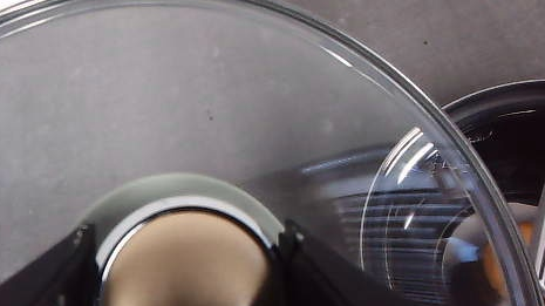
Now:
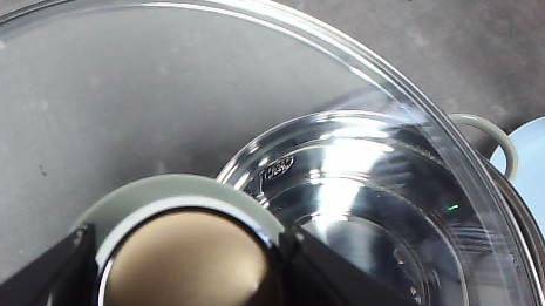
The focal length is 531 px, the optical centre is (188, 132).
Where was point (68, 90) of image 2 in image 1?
[241, 39]
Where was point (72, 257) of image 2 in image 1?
on the gripper
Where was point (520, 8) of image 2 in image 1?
out of view
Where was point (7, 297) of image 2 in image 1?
on the gripper
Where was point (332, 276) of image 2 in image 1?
on the gripper
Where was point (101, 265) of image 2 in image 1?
moved
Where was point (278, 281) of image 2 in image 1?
on the gripper
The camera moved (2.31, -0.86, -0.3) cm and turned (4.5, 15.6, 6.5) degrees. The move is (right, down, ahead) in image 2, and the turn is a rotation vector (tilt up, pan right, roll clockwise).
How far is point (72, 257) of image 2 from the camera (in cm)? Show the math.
In image 1: it moves with the camera, so can't triangulate
Estimated depth ≈ 10.9 cm
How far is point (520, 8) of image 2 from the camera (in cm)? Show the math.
In image 1: out of view, so can't triangulate
Estimated depth ≈ 60.0 cm
